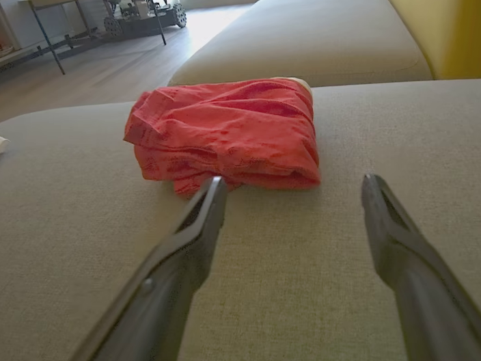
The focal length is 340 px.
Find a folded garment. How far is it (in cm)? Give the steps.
Position in the image: (225, 133)
Endpoints: (133, 144), (314, 131)
Size in the image = √((314 - 133)² + (144 - 131)²) = 181 px
Real size ≈ 14.7 cm
Depth = focal length · real size / size in the image = 340 · 14.7 / 181 = 27.6 cm
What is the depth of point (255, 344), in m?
0.189
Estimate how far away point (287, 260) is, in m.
0.226
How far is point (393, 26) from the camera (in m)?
0.842
